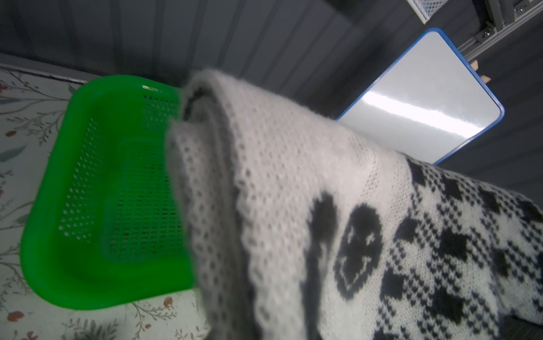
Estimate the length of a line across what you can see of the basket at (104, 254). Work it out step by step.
Physical size ~ 24.1 cm
Edge pixels: (93, 81), (109, 306)
Size in pixels = sqrt((109 - 93)**2 + (306 - 81)**2) = 226 px
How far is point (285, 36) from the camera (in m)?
0.380
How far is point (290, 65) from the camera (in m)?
0.445
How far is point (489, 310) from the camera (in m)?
0.154
